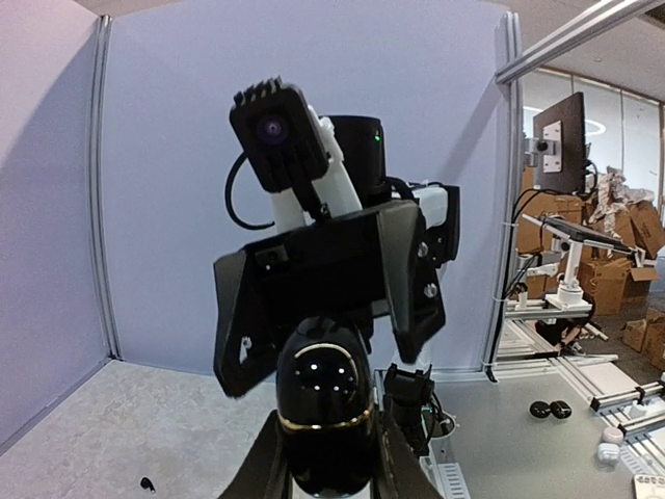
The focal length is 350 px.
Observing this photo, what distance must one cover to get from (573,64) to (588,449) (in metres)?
4.519

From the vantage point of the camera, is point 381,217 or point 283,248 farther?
point 283,248

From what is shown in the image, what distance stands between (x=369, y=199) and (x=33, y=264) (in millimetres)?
748

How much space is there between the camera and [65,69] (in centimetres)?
60.9

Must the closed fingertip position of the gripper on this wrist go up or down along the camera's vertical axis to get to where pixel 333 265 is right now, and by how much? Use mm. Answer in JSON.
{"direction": "up", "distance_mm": 42}

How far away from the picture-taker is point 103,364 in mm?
791

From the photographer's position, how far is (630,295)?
316.8 cm

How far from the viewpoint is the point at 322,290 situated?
19.1cm

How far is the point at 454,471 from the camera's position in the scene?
1.617ft

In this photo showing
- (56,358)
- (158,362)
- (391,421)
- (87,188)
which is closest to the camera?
(391,421)

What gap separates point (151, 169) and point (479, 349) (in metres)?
0.937

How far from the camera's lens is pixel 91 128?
0.749 m

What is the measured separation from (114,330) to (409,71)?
40.31 inches

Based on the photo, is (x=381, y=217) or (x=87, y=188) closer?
(x=381, y=217)

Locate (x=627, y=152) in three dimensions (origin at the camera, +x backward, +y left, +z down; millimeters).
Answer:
(-3349, -3847, -1192)

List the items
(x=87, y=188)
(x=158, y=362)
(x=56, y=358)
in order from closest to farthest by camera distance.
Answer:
(x=56, y=358) → (x=87, y=188) → (x=158, y=362)

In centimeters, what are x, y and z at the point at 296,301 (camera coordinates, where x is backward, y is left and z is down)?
(-19.3, 1.8, 3.2)

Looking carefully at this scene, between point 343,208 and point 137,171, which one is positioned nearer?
point 343,208

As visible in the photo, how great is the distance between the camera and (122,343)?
2.872 ft

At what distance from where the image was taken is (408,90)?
0.720 m

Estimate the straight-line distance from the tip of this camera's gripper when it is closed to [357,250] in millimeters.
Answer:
101

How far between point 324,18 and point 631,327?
3.377 metres

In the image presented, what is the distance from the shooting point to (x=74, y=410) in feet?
1.871

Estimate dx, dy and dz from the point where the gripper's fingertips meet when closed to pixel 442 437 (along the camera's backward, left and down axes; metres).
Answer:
(-0.495, -0.216, 0.317)

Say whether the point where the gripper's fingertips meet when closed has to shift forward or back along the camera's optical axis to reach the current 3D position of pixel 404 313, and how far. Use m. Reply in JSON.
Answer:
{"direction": "forward", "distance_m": 0.023}

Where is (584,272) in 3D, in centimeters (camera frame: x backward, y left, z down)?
(-321.7, -282.2, 31.4)

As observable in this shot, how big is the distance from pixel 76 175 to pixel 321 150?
0.848 m
